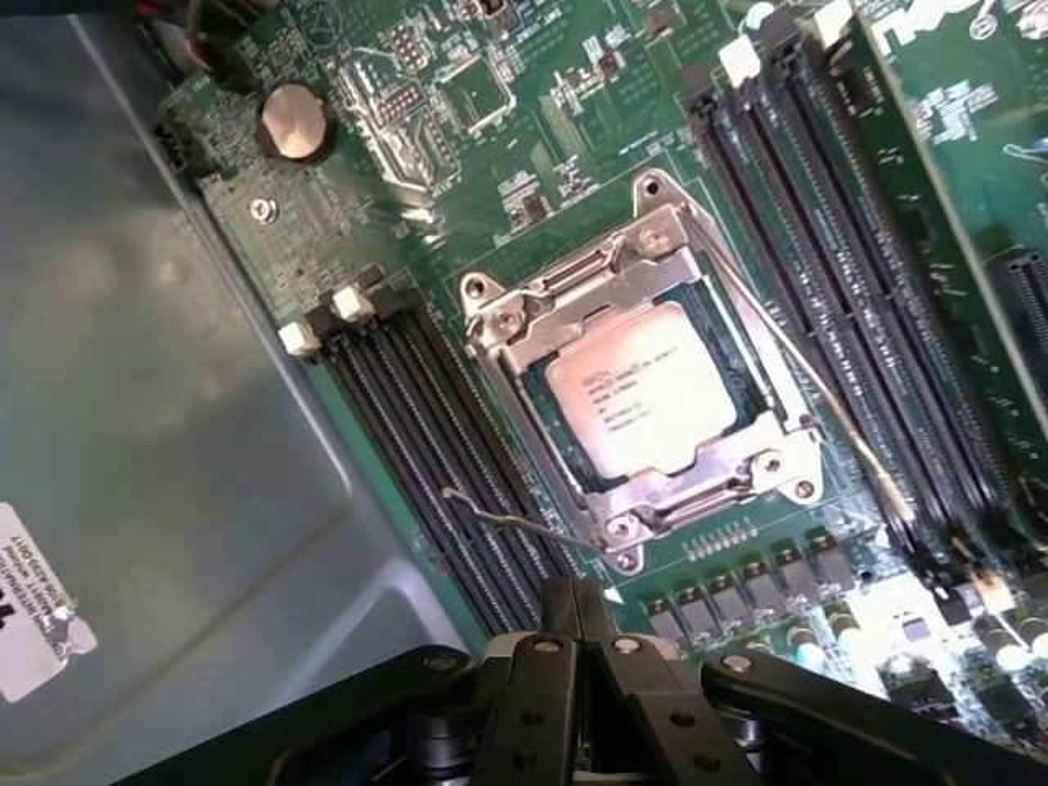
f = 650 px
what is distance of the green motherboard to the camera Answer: 172 mm
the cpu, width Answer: 43 mm
